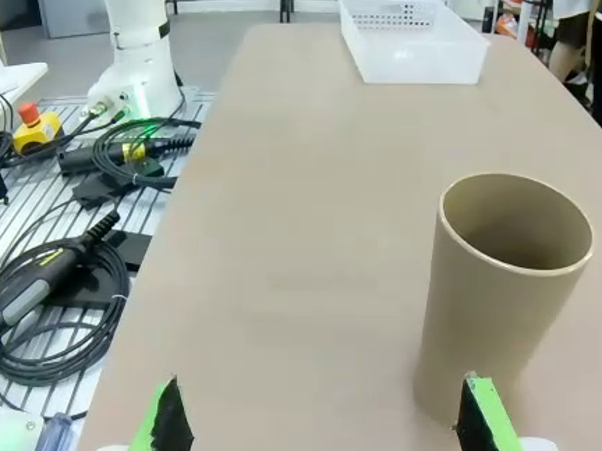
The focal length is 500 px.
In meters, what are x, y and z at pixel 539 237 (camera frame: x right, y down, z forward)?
(0.144, 0.007, 0.283)

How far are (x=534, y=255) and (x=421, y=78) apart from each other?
0.530 m

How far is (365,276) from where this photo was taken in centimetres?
43.9

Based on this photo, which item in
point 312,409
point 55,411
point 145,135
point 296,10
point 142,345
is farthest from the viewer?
point 296,10

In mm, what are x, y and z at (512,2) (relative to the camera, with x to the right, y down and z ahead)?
(1292, -1386, 2735)

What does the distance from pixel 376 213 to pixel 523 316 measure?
0.908 ft

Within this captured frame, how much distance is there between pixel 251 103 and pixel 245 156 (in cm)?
14.6

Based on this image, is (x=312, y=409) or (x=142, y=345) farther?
(x=142, y=345)

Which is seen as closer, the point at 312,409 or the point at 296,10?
the point at 312,409

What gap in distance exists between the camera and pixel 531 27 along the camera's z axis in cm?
257.3

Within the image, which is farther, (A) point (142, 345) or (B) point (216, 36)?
(B) point (216, 36)

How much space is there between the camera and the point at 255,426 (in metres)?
0.327

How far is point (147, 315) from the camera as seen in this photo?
1.321 feet

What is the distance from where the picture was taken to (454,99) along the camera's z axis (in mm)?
723

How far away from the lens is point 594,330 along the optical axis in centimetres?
38.1

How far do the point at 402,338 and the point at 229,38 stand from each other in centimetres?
329.6

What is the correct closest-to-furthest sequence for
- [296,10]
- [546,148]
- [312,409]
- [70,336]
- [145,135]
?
[312,409], [70,336], [546,148], [145,135], [296,10]

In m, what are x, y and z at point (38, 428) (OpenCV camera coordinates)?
(-0.276, 0.210, 0.452)

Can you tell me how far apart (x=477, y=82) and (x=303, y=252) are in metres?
0.490

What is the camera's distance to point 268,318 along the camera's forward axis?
40.3 centimetres

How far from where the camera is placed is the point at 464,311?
0.254 m

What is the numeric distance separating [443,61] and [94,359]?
0.643 meters

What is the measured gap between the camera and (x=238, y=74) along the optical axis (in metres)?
0.792
